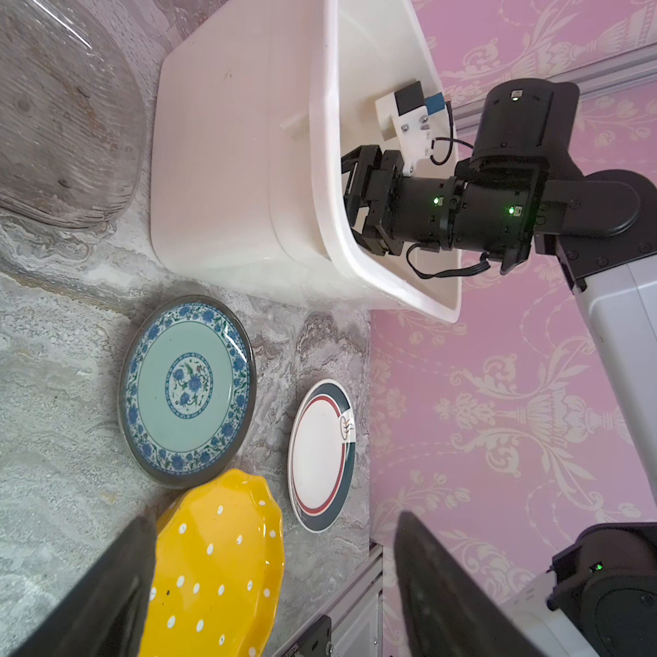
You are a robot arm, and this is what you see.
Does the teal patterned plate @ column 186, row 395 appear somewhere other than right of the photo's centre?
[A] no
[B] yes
B
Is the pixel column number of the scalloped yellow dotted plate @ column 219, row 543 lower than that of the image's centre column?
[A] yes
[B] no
A
